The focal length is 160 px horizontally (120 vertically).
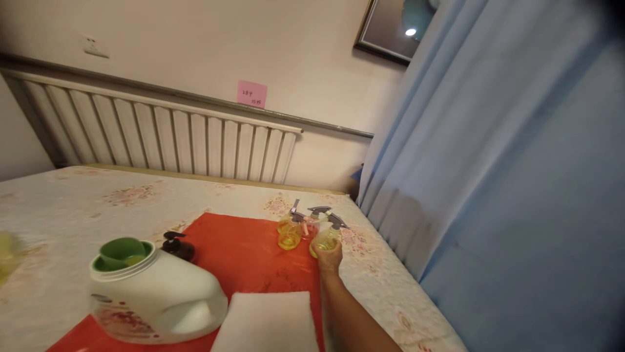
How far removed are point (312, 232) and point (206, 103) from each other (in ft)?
3.154

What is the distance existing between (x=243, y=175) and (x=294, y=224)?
739 millimetres

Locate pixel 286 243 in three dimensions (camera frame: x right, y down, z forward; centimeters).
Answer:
(-9.1, 32.3, 57.1)

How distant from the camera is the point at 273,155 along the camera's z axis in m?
1.021

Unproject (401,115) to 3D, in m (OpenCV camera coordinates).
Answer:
(0.405, -0.366, 0.710)

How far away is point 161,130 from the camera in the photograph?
865 millimetres

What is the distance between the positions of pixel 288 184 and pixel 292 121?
0.583 m

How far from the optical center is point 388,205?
0.756 meters

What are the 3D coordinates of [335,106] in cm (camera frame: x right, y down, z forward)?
(16.1, -63.6, 107.4)

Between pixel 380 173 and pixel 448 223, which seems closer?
pixel 448 223

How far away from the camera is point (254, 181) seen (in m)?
1.122

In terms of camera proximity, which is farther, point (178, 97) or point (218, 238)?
point (178, 97)

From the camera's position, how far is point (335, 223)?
0.476 metres

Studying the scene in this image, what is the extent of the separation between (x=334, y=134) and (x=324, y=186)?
1.777 feet

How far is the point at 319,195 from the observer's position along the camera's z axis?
106.2 centimetres

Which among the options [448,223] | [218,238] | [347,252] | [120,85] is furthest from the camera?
[120,85]

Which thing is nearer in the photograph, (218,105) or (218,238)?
(218,238)

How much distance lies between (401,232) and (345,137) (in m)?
0.755

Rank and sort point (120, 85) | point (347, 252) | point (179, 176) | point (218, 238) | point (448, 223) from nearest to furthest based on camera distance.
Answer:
point (448, 223)
point (218, 238)
point (347, 252)
point (120, 85)
point (179, 176)

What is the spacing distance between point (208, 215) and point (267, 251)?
328 mm

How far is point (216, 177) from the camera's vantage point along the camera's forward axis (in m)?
1.065

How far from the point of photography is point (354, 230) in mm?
748

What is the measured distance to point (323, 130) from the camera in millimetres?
961
